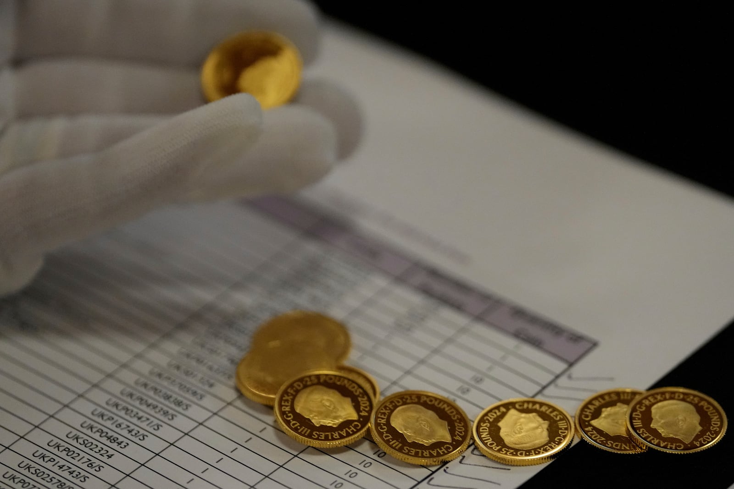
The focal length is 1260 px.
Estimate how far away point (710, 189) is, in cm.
35.9
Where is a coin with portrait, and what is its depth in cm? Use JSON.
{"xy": [523, 431], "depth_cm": 27.5}
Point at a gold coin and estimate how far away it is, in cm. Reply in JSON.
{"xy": [420, 427], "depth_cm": 27.4}
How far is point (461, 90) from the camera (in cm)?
41.1
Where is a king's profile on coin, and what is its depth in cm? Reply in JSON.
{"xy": [675, 420], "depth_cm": 27.4}
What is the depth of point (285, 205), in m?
0.35
